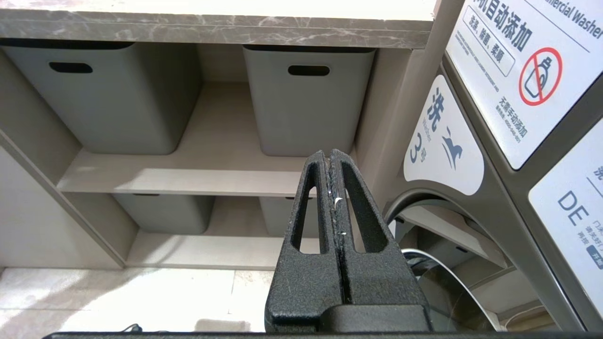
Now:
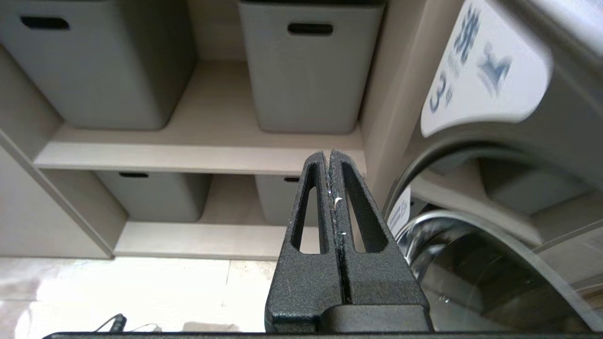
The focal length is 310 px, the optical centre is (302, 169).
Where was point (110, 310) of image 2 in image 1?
[126, 319]
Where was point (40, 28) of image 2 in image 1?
[66, 71]
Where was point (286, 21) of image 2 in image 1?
[287, 64]
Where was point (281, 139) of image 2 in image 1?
[283, 162]
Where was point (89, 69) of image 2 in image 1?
[108, 105]
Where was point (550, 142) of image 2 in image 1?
[485, 220]
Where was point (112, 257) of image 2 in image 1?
[124, 268]
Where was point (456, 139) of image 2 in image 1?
[429, 191]
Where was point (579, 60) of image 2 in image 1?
[500, 166]
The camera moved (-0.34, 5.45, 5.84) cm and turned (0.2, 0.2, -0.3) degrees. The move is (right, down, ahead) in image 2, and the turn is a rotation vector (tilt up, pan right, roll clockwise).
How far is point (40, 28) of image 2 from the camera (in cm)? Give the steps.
In image 1: (66, 71)
Lens distortion: small
Corrected for the turn = (66, 71) rotated by (-0.2, -0.2, 0.3) degrees = (65, 71)
Shift in y = 71 − 28 = 43 px
Pixels from centre = 71 − 169 = -98 px
Depth = (focal length × move down − pixels from centre × move ahead) / shift = (310 × 5.45 − (-98) × 5.84) / 43 = (1689.5 − (-572.32)) / 43 = 2261.82 / 43 = 52.6 cm
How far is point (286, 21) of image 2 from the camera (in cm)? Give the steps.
In image 1: (287, 64)
Lens distortion: small
Corrected for the turn = (287, 64) rotated by (-0.2, -0.2, 0.3) degrees = (286, 65)
Shift in y = 65 − 21 = 44 px
Pixels from centre = 65 − 169 = -104 px
Depth = (focal length × move down − pixels from centre × move ahead) / shift = (310 × 5.45 − (-104) × 5.84) / 44 = (1689.5 − (-607.36)) / 44 = 2296.86 / 44 = 52.2 cm
